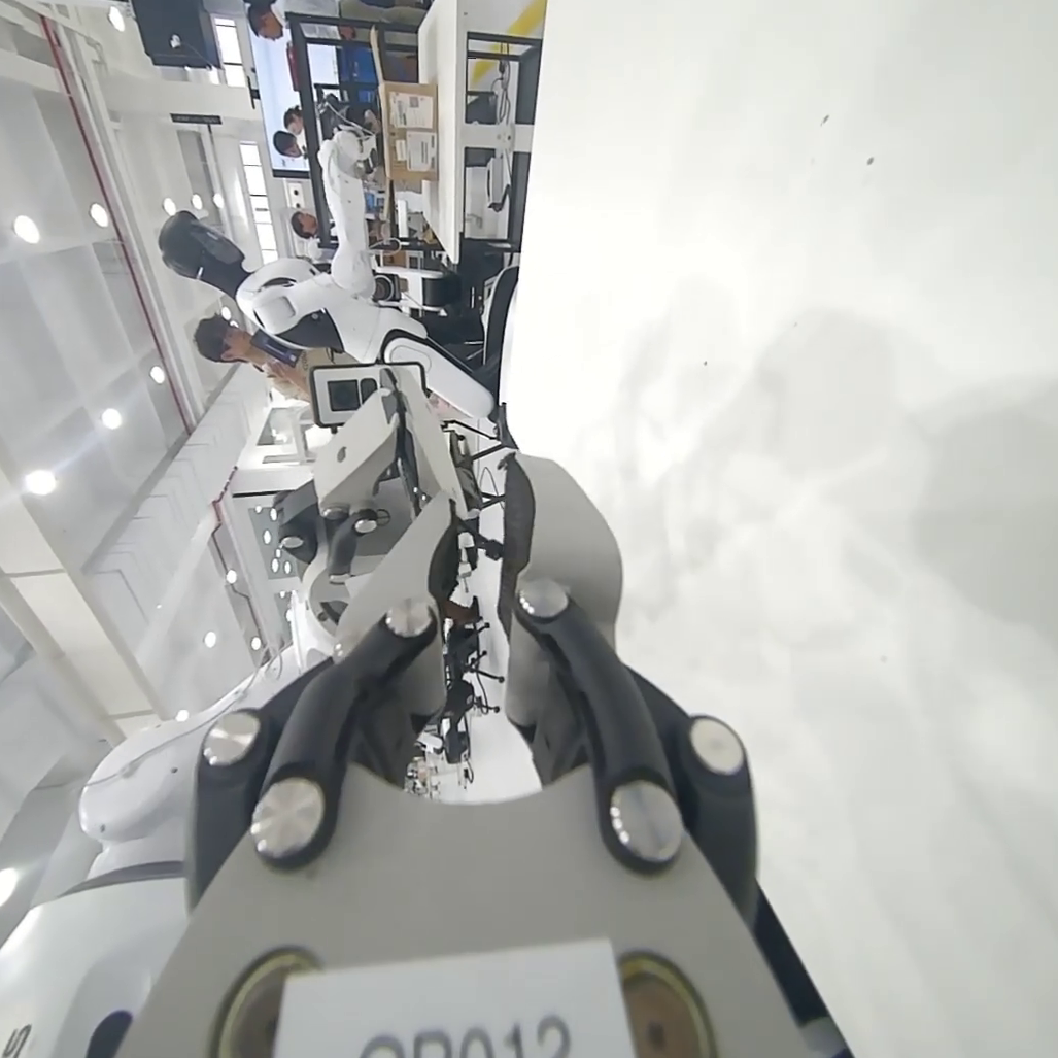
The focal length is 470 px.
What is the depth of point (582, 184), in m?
0.34
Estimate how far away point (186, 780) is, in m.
0.46
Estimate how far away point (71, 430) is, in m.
4.11
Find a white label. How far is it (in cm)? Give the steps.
Location: (445, 1013)
Edge pixels: (281, 1004), (623, 1004)
Apparent size = 623 - 281 = 342 px
True size ≈ 3.2 cm
Depth = focal length * true size / apparent size = 470 * 3.2 / 342 = 4.4 cm
